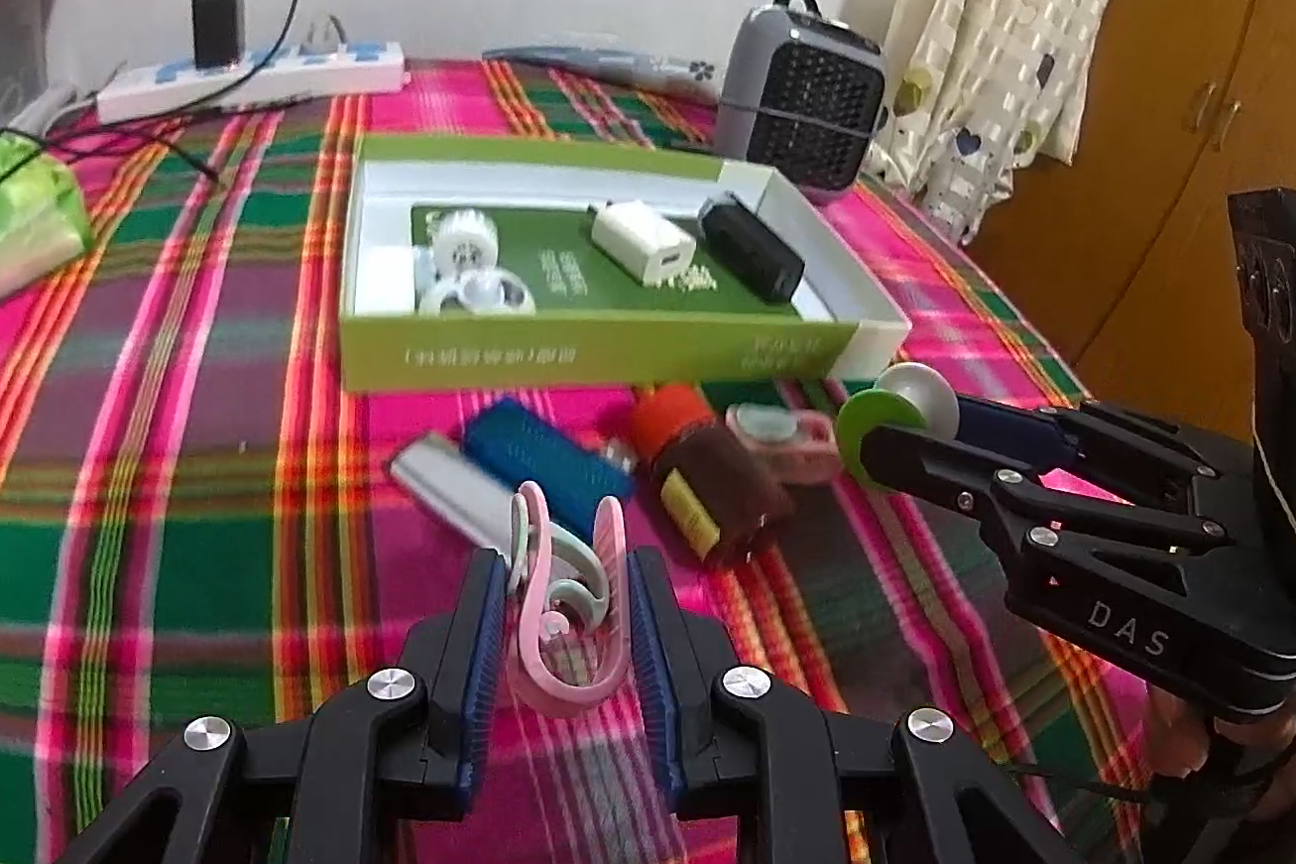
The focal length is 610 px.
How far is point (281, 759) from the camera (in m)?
0.064
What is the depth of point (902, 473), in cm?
15.1
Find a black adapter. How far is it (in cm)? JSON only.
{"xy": [216, 9], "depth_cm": 33.3}
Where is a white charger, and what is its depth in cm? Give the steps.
Position in the image: (651, 246)
Edges: (599, 209), (684, 273)
Apparent size = sqrt((684 - 599)^2 + (273 - 209)^2) = 106 px
Real size ≈ 5.1 cm
Depth = focal length * real size / apparent size = 610 * 5.1 / 106 = 29.3 cm
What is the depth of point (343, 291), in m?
0.188
